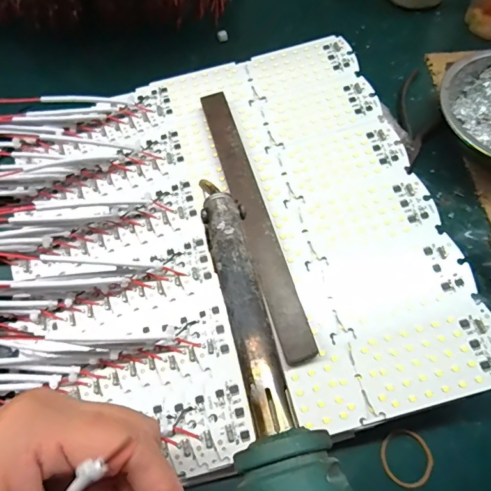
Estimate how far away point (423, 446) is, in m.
0.251
